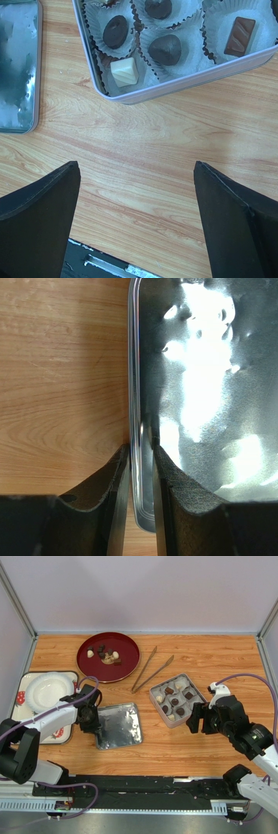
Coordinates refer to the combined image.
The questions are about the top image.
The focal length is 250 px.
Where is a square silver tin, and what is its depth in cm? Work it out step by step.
Position in the image: (200, 77)
Edges: (85, 52), (275, 52)
Size in pixels = 275 − 85 = 190 px
Actual size ≈ 17.8 cm
Depth = focal length × actual size ÷ size in pixels = 250 × 17.8 ÷ 190 = 23.4 cm
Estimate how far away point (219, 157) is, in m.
0.273
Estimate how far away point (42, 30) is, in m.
0.331
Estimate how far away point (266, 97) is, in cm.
25.7
